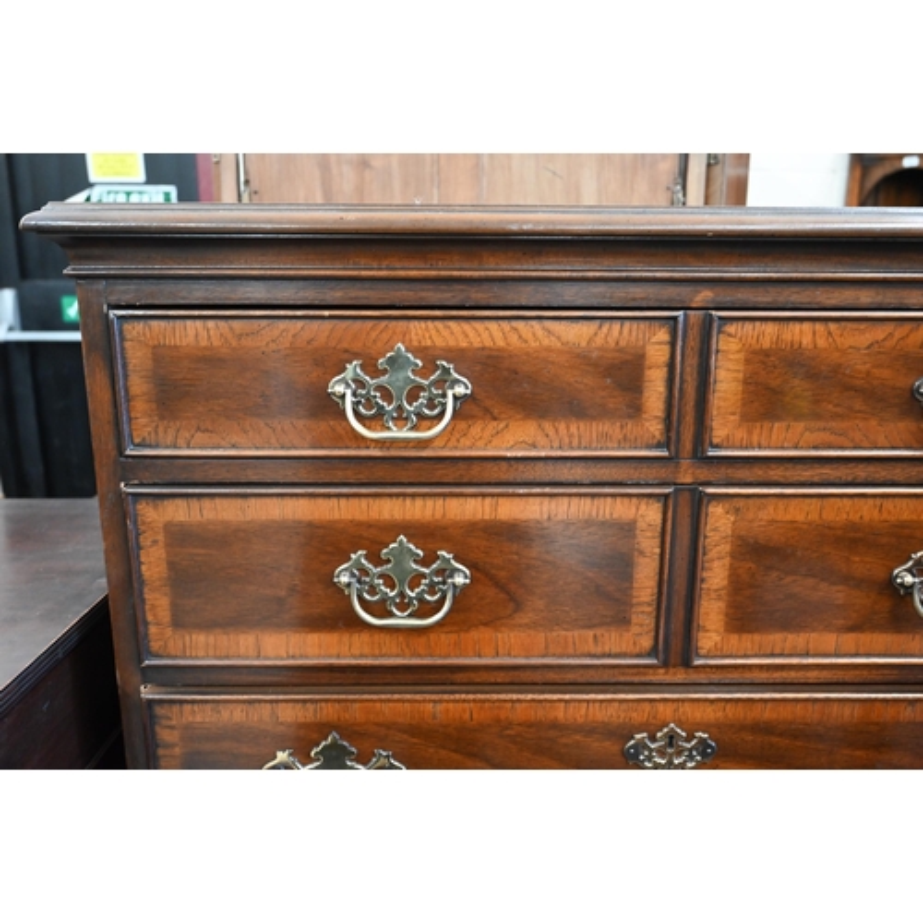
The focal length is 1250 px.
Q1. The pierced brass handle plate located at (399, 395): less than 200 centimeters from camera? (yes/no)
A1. Yes

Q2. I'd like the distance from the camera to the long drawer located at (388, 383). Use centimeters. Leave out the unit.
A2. 97.8

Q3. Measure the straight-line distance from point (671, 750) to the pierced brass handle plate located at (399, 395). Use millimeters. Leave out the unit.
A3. 384

